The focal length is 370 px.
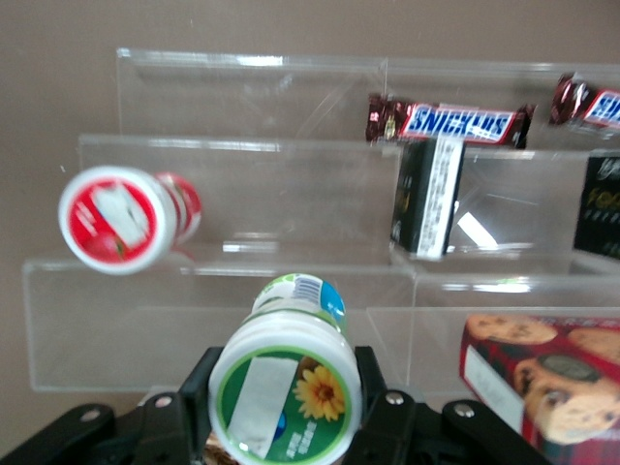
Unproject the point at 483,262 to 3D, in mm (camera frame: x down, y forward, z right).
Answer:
(28, 356, 162)

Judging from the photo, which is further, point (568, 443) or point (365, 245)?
point (365, 245)

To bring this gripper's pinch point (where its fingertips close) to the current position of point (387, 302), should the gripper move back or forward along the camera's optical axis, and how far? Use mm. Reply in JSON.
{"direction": "forward", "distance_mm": 100}

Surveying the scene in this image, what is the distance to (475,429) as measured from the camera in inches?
3.57

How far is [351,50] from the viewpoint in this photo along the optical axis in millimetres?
347

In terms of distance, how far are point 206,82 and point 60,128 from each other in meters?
0.143

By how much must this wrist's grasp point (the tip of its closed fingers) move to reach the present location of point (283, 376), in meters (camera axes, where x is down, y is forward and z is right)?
(-0.006, -0.032, -0.001)

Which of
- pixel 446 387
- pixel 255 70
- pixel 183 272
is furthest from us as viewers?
pixel 255 70

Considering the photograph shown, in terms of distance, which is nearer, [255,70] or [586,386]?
[586,386]

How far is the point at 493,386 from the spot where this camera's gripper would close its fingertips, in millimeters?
107

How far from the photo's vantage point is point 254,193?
347 mm

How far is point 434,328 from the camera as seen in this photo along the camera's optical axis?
24.3 centimetres

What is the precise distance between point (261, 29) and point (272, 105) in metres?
0.068

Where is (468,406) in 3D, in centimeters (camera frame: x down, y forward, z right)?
(4.6, 9.8, 4.1)

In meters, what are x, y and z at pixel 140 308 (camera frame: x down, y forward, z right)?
(0.057, 0.279, -0.130)

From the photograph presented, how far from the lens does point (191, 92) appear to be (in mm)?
345

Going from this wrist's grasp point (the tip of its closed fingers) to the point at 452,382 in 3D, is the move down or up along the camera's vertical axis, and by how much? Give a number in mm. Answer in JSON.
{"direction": "down", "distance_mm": 43}

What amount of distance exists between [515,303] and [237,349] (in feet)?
0.663

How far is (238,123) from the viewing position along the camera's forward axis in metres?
0.350

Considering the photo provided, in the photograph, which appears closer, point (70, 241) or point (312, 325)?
point (312, 325)

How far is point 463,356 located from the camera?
0.220 m

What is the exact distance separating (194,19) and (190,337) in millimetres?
280

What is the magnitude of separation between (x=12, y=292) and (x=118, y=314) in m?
0.183

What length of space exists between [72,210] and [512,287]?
0.270 metres

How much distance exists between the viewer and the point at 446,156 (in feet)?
0.727

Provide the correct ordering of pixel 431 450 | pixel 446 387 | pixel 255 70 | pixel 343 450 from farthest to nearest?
pixel 255 70 → pixel 446 387 → pixel 343 450 → pixel 431 450

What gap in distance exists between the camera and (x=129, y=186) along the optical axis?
0.622 ft
